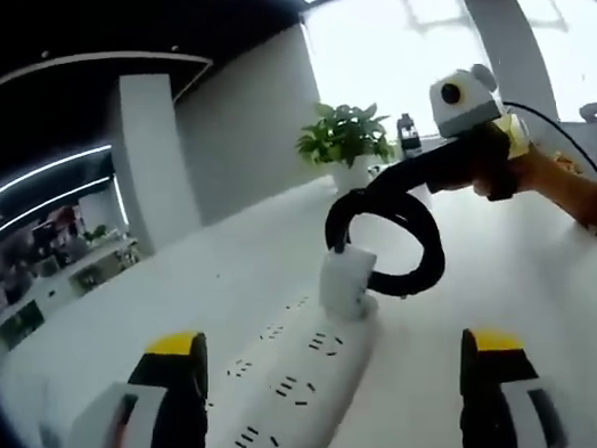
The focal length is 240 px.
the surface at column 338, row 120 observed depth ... 0.83 meters.
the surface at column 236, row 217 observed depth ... 1.04 meters.
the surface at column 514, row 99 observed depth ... 1.28 meters.
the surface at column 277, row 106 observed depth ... 2.45 meters.
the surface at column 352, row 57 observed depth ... 1.93 meters.
